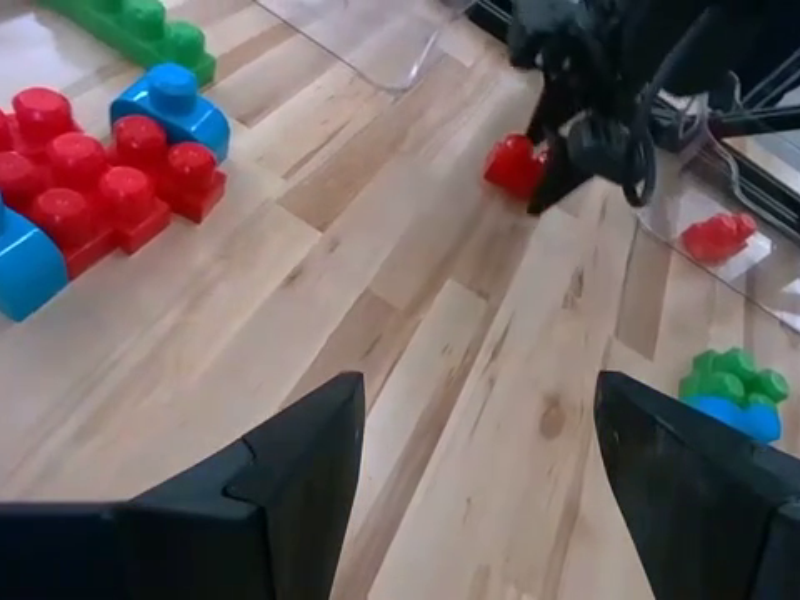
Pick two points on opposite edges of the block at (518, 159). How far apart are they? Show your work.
Actual span ~ 4.6 cm
Opposite edges: (502, 189), (530, 140)
Span in pixels = sqrt((530 - 502)**2 + (189 - 140)**2) = 56 px
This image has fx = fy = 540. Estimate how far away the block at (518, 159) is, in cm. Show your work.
Depth = focal length * actual span / span in pixels = 540 * 4.6 / 56 = 44.4 cm
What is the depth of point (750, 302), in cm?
53.2
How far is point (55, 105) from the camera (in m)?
0.290
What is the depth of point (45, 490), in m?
0.233
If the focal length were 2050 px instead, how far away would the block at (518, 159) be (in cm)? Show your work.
Depth = focal length * actual span / span in pixels = 2050 * 4.6 / 56 = 168.4 cm
